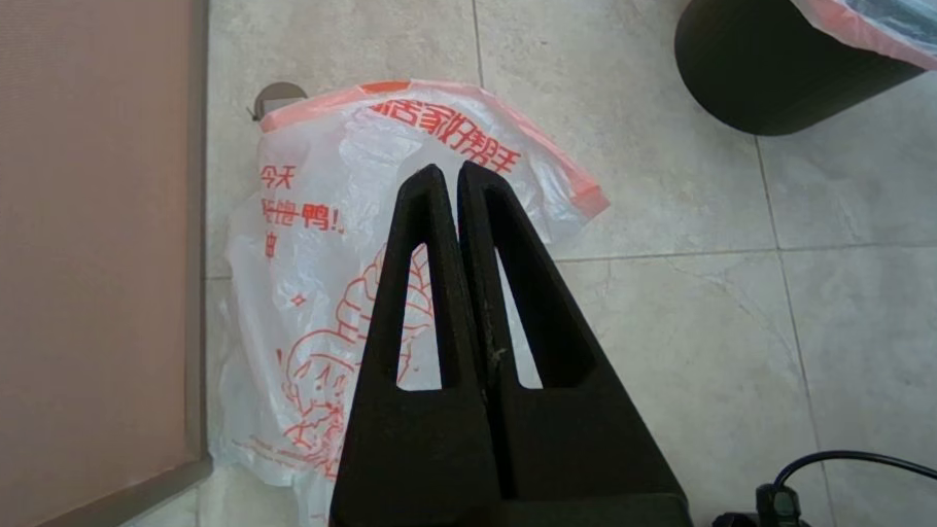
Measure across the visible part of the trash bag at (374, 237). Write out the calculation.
True size: about 39.7 cm
Opposite edges: (212, 439), (490, 94)
Size in pixels = sqrt((490 - 212)^2 + (439 - 94)^2) = 443 px
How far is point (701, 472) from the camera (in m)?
0.656
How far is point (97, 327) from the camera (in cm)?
43.4
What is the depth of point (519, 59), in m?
0.758
